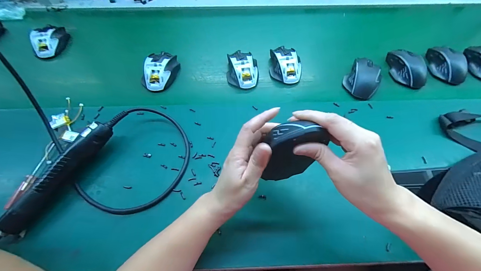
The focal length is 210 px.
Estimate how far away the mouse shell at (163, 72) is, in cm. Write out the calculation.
Edges: (161, 52), (161, 91)
True size ≈ 9.3 cm
Size in pixels = 91 - 52 = 39 px
Depth = focal length × true size / size in pixels = 210 × 9.3 / 39 = 50.1 cm
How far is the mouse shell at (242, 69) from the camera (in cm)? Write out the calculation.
Edges: (240, 50), (240, 88)
True size ≈ 9.0 cm
Size in pixels = 88 - 50 = 38 px
Depth = focal length × true size / size in pixels = 210 × 9.0 / 38 = 49.7 cm
